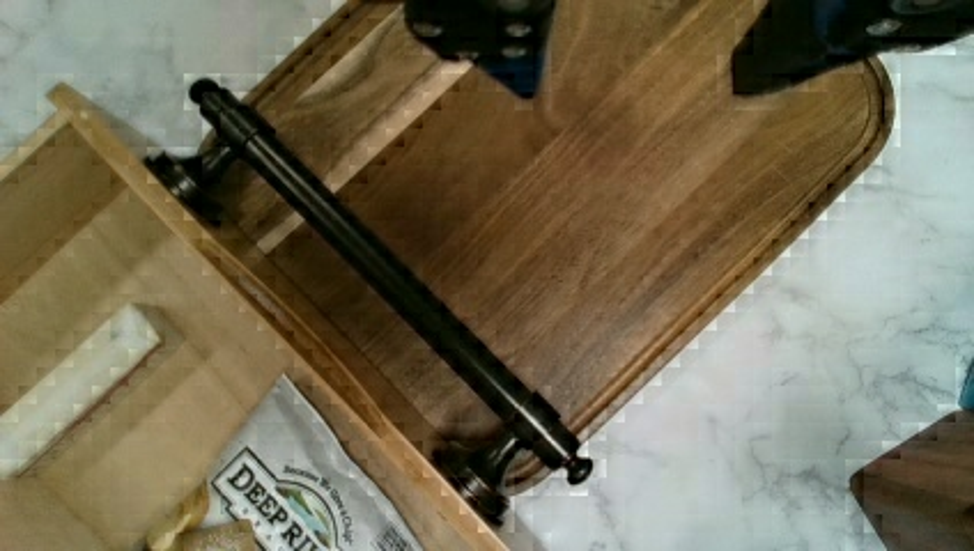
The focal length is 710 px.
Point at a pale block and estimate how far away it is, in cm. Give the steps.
Pixel: (76, 379)
Edge pixels: (49, 372), (87, 413)
Size in the image = √((87 - 49)² + (413 - 372)²) = 56 px
Real size ≈ 3.0 cm
Depth = focal length · real size / size in the image = 710 · 3.0 / 56 = 38.0 cm
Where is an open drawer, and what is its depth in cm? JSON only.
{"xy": [168, 398], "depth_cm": 43.0}
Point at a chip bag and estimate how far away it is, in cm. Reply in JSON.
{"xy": [299, 492], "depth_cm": 39.5}
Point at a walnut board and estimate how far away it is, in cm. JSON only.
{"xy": [609, 216], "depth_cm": 45.3}
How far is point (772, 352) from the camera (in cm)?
44.3
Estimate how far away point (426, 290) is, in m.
0.383
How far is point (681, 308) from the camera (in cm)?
44.3
